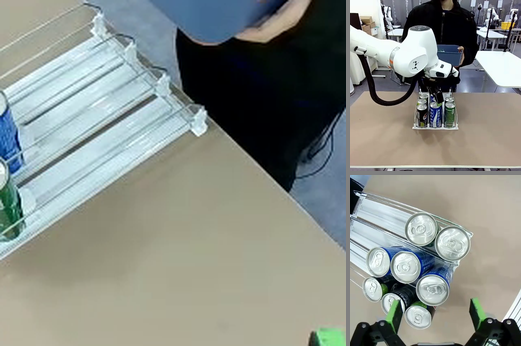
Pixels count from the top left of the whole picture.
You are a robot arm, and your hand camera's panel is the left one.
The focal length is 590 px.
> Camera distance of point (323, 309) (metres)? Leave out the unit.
0.693
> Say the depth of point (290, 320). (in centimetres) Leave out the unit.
68.4
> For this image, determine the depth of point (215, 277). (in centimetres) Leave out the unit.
70.3
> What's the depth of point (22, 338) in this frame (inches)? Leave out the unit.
25.6
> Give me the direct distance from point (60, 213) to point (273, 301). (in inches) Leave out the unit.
11.2
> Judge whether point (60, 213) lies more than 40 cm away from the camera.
Yes.
